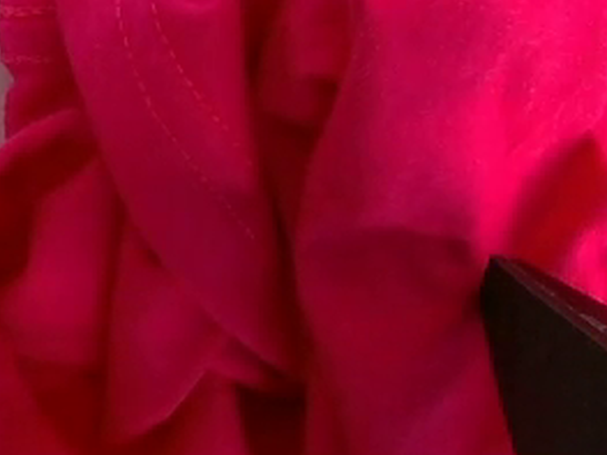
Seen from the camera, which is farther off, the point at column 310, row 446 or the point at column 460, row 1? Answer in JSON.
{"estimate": "point at column 310, row 446"}

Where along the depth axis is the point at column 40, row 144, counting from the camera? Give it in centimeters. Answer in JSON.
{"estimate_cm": 12.9}

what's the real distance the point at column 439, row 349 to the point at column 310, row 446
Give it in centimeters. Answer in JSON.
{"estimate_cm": 2.4}

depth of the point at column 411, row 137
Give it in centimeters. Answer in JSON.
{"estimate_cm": 11.9}

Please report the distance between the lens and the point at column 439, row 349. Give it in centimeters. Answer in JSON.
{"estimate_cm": 13.2}

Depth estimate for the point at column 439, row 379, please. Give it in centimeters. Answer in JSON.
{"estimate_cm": 13.3}

